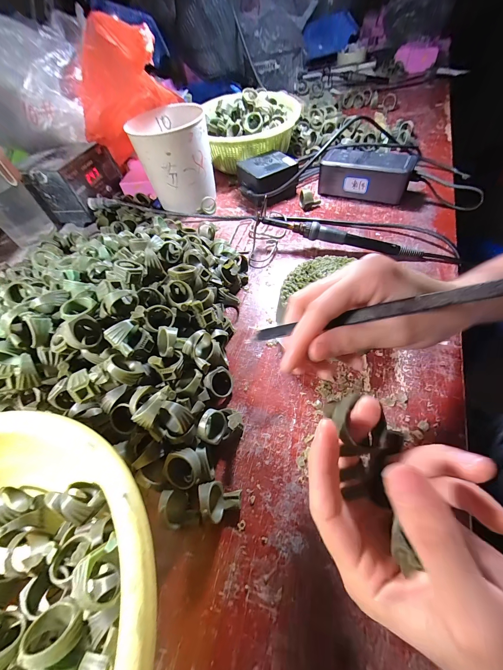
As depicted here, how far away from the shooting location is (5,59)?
0.384m

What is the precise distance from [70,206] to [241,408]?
435mm

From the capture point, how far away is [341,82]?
75.2 cm

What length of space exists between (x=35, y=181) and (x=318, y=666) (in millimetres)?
617

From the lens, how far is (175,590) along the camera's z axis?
17.5 cm

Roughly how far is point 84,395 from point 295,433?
0.170 meters

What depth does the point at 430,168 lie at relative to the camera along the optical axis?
0.456m

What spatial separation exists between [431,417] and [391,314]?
12.2 cm

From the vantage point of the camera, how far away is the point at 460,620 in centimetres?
9.2

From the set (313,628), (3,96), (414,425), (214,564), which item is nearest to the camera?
(313,628)

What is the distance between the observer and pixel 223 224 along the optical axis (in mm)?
425

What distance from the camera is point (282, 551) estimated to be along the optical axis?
181mm

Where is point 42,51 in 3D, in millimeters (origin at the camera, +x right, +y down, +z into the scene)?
(-301, -407, 386)

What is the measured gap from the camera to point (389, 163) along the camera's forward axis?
381 mm

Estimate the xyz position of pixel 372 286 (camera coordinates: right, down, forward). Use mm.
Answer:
(69, -28, 154)

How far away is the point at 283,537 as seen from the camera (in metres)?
0.186

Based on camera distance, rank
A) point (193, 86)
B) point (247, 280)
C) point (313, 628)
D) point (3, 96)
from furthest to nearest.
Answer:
point (193, 86) → point (3, 96) → point (247, 280) → point (313, 628)

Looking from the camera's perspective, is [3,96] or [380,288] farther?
[3,96]

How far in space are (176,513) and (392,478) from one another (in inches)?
6.09

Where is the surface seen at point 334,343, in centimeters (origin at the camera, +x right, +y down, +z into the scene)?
(5.0, 0.5, 16.0)

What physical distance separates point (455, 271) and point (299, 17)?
0.793 metres

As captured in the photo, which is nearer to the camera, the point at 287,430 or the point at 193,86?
the point at 287,430
